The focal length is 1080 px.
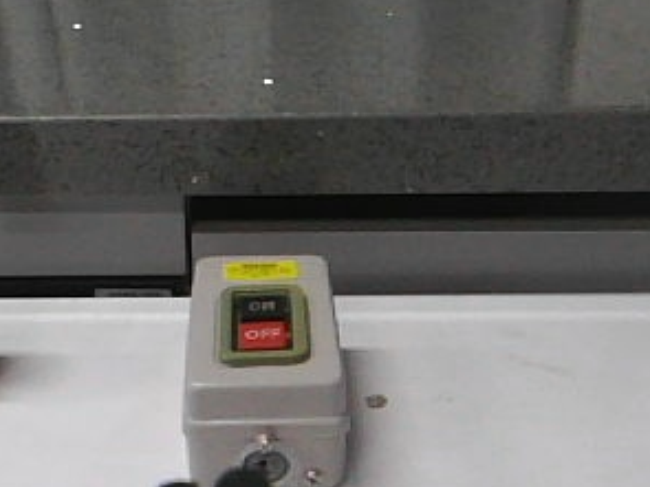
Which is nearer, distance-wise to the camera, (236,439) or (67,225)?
(236,439)

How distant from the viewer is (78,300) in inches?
20.61

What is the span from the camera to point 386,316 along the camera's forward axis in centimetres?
51.6

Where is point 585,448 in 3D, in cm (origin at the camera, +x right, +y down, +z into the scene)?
(9.8, 7.8, 42.9)

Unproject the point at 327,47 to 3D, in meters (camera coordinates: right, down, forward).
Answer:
(0.001, -0.105, 0.585)

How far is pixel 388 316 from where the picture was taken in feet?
1.693

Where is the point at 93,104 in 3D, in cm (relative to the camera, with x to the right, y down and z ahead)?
(-10.8, -6.5, 49.9)

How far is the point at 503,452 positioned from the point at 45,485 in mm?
175

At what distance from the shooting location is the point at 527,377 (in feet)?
1.550

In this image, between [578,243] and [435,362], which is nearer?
[435,362]

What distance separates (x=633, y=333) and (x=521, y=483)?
12.9cm

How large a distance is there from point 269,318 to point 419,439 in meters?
0.078

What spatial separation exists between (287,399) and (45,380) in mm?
137

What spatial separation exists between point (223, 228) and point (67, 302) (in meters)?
0.086

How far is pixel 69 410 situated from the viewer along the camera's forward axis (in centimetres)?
44.2

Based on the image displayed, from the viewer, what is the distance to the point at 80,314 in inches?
20.18

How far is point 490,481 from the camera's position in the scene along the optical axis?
0.409 meters

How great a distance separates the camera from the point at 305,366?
384mm

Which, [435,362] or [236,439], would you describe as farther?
[435,362]

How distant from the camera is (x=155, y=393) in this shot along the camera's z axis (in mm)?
455

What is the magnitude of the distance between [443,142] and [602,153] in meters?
0.069

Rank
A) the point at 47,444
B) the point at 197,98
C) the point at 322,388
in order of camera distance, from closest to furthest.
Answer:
the point at 322,388 → the point at 47,444 → the point at 197,98

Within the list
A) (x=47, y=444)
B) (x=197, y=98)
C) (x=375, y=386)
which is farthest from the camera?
(x=197, y=98)
